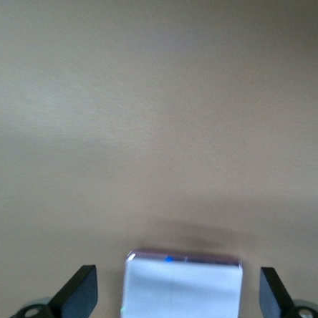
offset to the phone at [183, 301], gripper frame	right by 0.0 cm / down by 2.3 cm / forward by 0.9 cm
